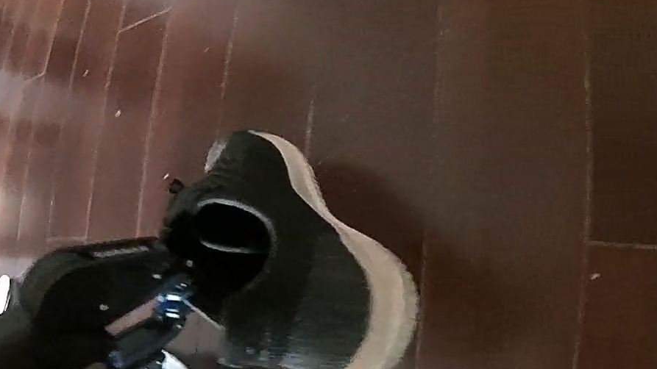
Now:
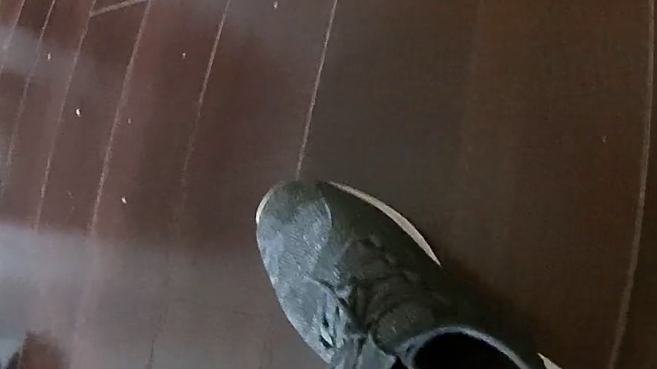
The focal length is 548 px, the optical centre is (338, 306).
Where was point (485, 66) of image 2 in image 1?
[444, 16]
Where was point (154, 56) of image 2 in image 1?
[173, 59]
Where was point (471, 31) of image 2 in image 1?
out of view
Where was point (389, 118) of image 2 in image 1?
[372, 72]
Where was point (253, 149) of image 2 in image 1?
[264, 118]
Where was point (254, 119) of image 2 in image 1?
[263, 94]
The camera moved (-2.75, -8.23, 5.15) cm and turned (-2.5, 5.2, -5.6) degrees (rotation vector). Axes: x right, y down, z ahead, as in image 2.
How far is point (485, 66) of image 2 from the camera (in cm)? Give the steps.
Same point in image 1: (444, 16)
Lens distortion: too large to triangulate
Estimated depth ~ 35.2 cm
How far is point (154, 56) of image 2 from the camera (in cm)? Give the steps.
Same point in image 1: (173, 59)
Lens distortion: too large to triangulate
Estimated depth ~ 50.4 cm
